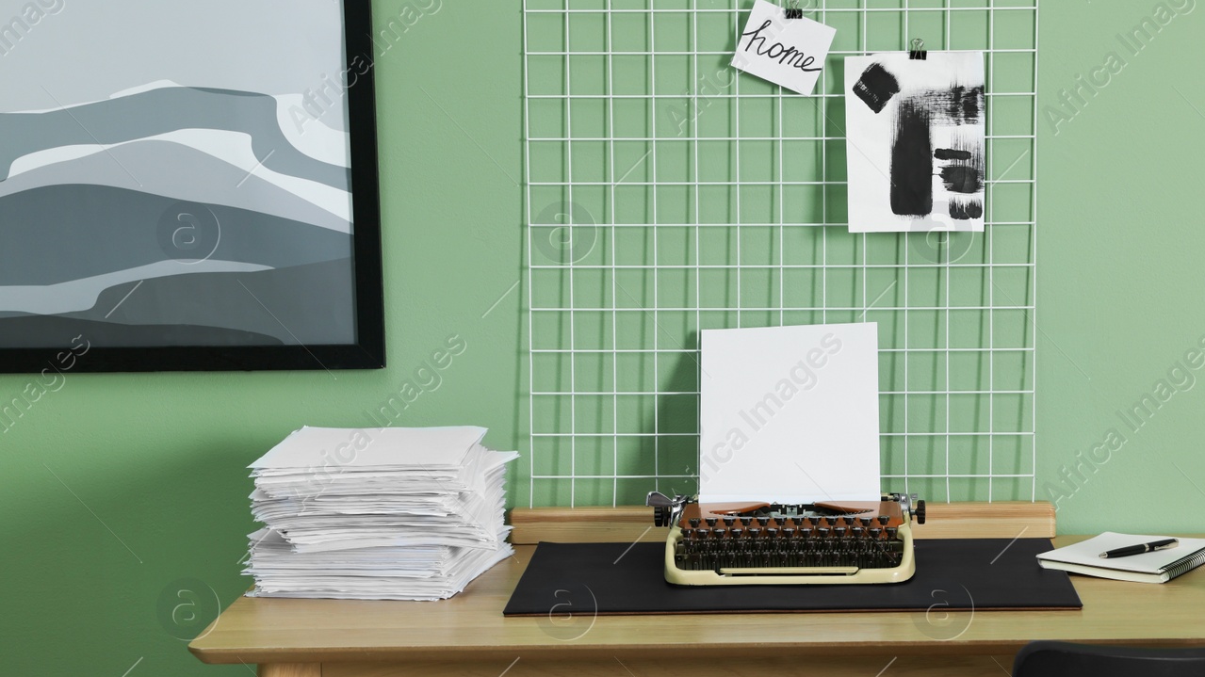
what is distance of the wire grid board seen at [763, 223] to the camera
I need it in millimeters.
1920 mm
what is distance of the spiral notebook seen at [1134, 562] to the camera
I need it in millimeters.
1730 mm
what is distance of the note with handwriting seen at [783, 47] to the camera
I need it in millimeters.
1880 mm
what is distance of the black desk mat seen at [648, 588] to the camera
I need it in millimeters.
1652 mm
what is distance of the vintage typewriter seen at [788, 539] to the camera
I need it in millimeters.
1665 mm
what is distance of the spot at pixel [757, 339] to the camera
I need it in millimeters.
1871 mm
